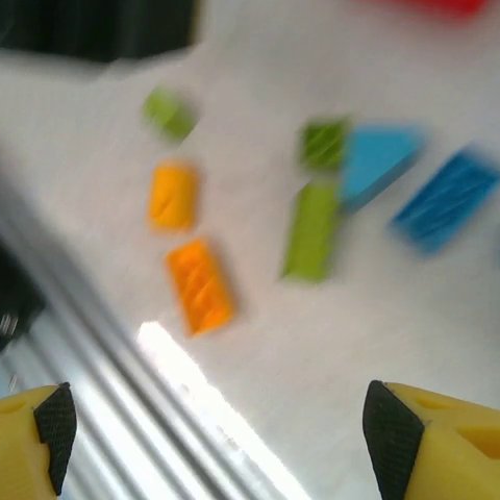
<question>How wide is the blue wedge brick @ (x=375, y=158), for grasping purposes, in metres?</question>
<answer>It's about 0.052 metres across.</answer>
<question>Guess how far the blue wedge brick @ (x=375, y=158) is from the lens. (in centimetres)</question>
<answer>It's 25.3 centimetres away.</answer>
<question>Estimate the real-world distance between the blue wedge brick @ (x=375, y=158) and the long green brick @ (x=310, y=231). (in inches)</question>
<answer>roughly 2.4 inches</answer>
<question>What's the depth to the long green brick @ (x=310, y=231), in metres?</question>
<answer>Depth: 0.258 metres.</answer>
